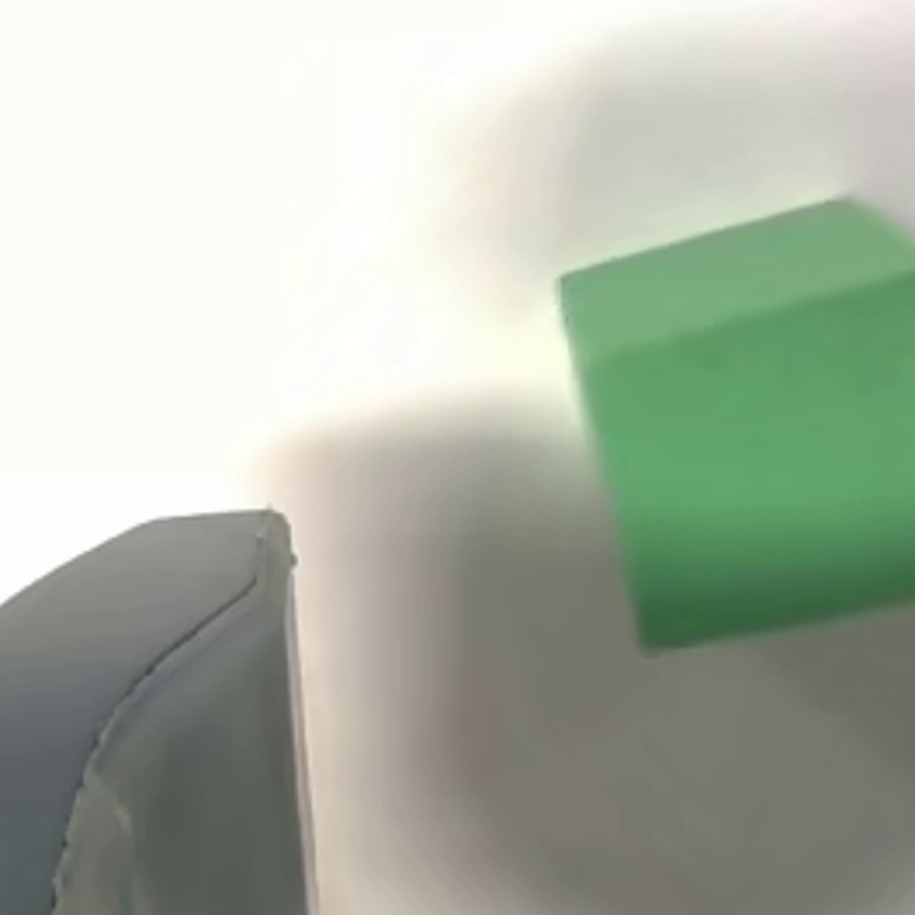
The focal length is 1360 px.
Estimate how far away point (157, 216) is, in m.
0.191
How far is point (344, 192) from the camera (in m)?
0.186
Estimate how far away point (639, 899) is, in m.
0.238
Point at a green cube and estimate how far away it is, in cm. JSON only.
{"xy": [764, 389], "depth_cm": 15.3}
